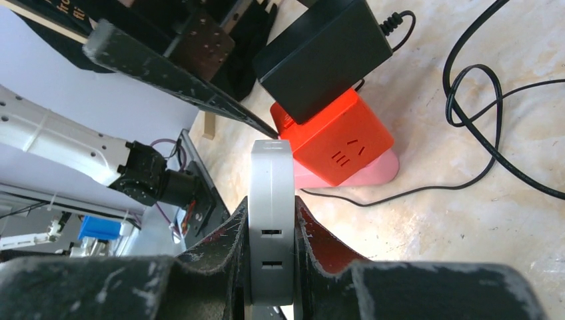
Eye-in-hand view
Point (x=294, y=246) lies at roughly 106 millimeters from the camera.
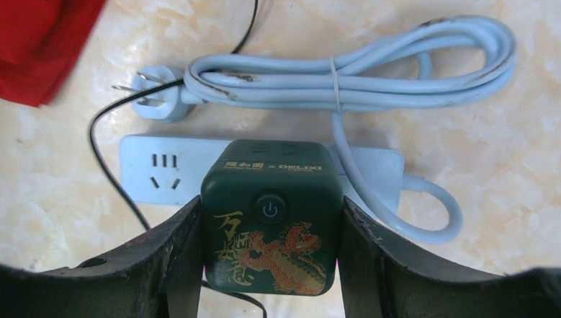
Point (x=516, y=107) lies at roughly 197 millimeters from the camera.
